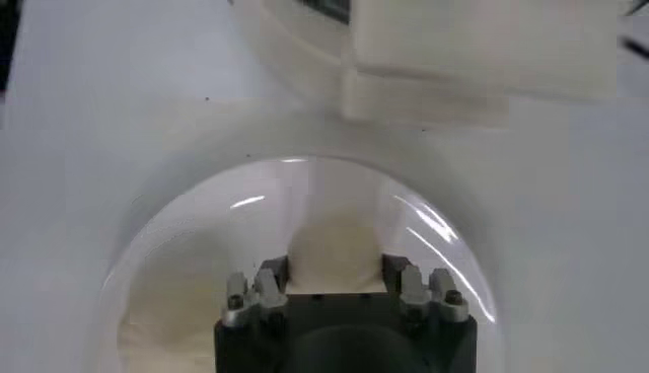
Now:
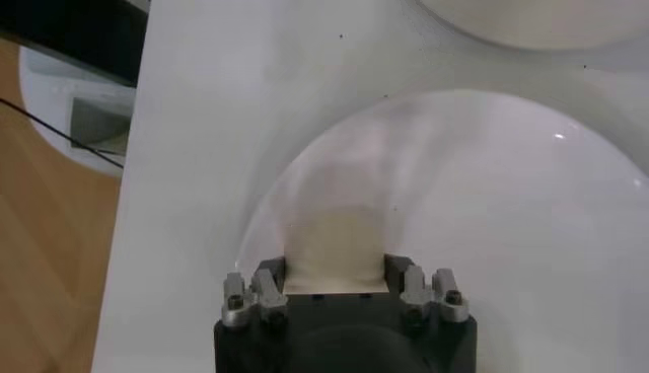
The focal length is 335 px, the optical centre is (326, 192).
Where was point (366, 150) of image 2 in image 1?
[223, 209]
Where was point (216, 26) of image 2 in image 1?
[85, 85]
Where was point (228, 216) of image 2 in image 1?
[95, 271]
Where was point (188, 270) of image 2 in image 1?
[51, 326]
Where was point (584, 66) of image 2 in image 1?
[423, 129]
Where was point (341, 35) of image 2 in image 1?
[207, 98]
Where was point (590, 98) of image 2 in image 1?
[429, 158]
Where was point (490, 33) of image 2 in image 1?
[339, 101]
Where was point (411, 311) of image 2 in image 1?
on the gripper
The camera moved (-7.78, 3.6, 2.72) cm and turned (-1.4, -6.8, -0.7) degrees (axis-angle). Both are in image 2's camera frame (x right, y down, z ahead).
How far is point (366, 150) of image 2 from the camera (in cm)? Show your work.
In image 1: (223, 209)
Lens distortion: small
Corrected for the turn = (223, 209) rotated by (1.4, 6.8, 0.7) degrees = (265, 199)
Disparity in x = 265 - 366 = -101 px
Pixels from centre = 265 - 326 = -61 px
Depth = (focal length * move right - pixels from centre * move ahead) / disparity = (335 * (-7.78) - (-61) * 2.72) / (-101) = (-2606.3 - (-165.92)) / (-101) = -2440.38 / (-101) = 24.2 cm
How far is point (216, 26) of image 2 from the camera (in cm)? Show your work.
In image 1: (85, 85)
Lens distortion: small
Corrected for the turn = (85, 85) rotated by (1.4, 6.8, 0.7) degrees = (141, 82)
Disparity in x = 141 - 216 = -75 px
Pixels from centre = 141 - 326 = -185 px
Depth = (focal length * move right - pixels from centre * move ahead) / disparity = (335 * (-7.78) - (-185) * 2.72) / (-75) = (-2606.3 - (-503.2)) / (-75) = -2103.1 / (-75) = 28.0 cm
